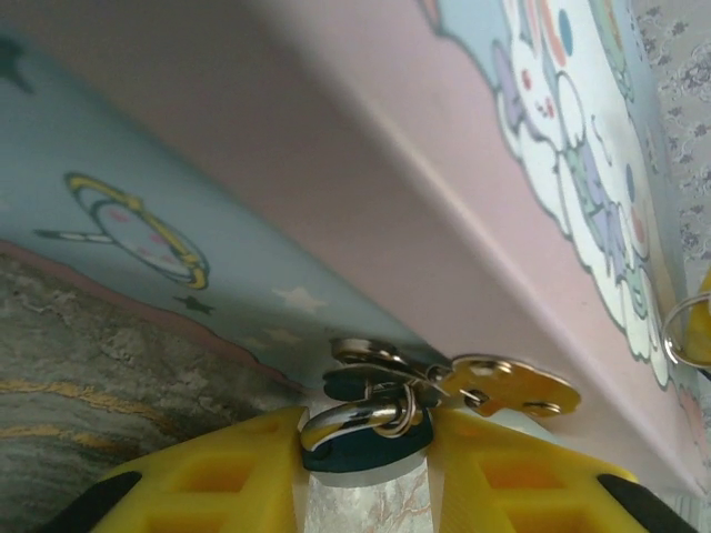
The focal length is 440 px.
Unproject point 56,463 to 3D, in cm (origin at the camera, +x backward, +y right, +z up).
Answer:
(-7.0, -5.0, -3.2)

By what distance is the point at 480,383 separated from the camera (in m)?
0.068

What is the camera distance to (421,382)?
3.02 inches

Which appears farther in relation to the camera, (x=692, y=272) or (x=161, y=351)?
(x=692, y=272)

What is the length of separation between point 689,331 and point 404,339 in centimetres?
5.8

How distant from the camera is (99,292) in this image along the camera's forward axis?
0.077 m

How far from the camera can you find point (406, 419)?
77mm

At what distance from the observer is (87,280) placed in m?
0.073

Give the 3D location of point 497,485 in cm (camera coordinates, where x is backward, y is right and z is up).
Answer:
(-6.9, 2.2, -3.5)

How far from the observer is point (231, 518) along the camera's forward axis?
2.14 inches

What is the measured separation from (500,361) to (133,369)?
6.6cm

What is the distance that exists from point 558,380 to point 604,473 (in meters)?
0.016

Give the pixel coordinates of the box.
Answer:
[278, 255]

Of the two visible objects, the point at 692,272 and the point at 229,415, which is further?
the point at 692,272

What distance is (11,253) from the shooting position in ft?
0.228

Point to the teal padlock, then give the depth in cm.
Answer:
[367,453], 8.0 cm

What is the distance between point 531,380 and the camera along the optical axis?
62mm

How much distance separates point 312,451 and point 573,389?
4.6cm

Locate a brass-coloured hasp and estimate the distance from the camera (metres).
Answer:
(509, 386), 0.066 metres

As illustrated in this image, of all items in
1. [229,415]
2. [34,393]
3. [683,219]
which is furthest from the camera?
[683,219]
